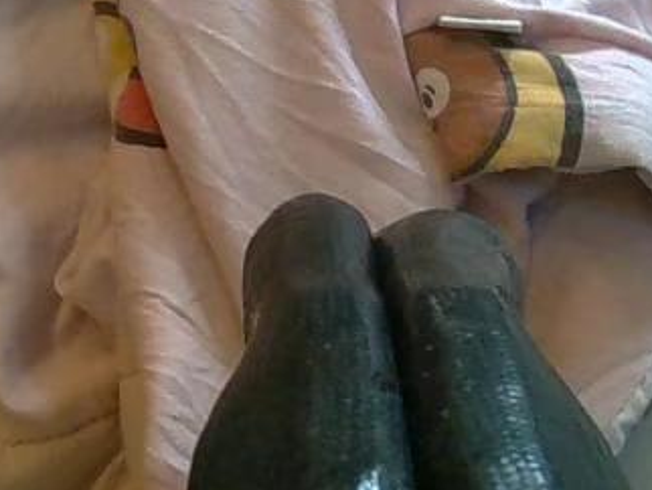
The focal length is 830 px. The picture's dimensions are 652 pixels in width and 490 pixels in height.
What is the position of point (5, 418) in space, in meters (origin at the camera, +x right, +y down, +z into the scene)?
(-0.086, 0.047, 0.219)

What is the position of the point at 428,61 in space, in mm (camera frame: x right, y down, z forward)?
(25, -46, 200)

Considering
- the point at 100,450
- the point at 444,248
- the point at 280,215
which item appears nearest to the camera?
the point at 444,248

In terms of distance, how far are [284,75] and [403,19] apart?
1.33 inches

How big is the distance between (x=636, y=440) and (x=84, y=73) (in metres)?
0.191

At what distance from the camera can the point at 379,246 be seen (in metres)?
0.093

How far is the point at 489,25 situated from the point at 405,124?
1.24 inches

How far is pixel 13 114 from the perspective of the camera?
23.5 centimetres

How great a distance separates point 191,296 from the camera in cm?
19.9

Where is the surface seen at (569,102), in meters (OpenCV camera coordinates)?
(0.057, -0.034, 0.190)

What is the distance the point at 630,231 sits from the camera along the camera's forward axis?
20.6cm

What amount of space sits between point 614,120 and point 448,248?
12.2 centimetres

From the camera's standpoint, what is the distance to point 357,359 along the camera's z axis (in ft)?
0.213

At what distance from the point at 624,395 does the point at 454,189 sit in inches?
2.52

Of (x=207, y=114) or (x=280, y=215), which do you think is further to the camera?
(x=207, y=114)

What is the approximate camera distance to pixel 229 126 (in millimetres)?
199

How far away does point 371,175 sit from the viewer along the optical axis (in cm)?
19.8

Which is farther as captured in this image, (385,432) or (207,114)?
(207,114)

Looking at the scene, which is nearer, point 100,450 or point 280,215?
point 280,215

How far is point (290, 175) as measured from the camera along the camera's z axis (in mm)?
198

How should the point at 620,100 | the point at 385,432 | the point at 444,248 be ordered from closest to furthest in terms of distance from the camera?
the point at 385,432
the point at 444,248
the point at 620,100

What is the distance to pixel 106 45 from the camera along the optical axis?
23.2cm

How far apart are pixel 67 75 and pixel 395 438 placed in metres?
0.206
